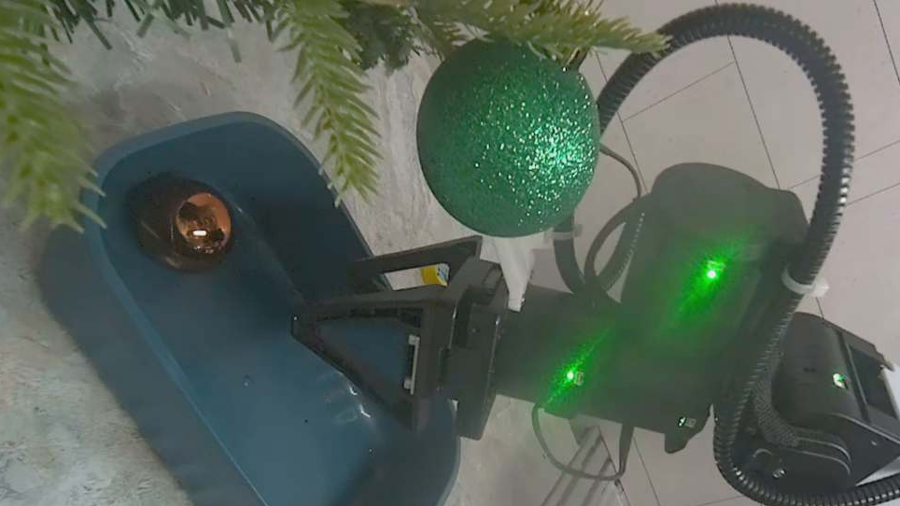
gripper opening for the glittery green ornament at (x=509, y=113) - 5.3 cm.
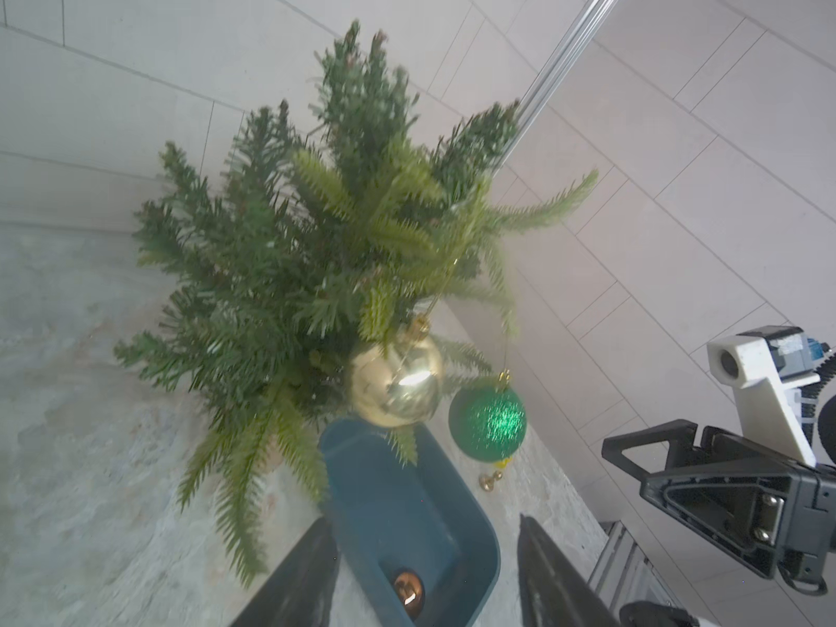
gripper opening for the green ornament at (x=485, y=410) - 5.5 cm.
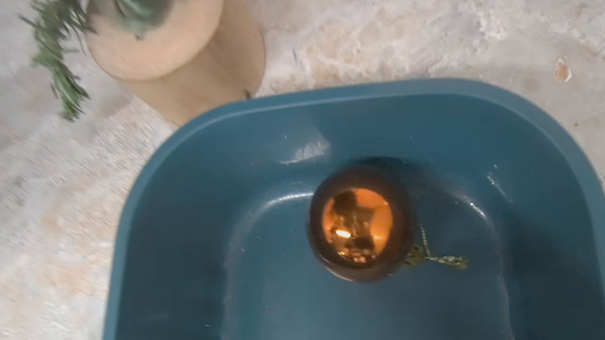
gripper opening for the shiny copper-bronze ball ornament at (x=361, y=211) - 4.7 cm.
